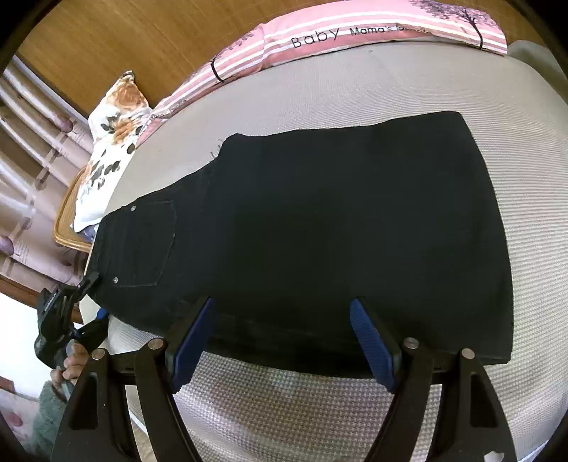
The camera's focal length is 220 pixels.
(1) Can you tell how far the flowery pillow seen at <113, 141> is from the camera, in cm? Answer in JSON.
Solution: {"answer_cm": 62.5}
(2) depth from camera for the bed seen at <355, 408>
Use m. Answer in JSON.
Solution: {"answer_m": 0.104}
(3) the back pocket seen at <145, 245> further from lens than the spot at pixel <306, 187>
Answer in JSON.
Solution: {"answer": true}
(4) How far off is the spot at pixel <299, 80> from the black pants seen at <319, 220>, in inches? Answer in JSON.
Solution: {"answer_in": 11.0}
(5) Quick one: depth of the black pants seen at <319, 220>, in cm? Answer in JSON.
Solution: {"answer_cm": 16.8}
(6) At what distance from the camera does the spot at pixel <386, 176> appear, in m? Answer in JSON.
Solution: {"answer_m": 0.157}
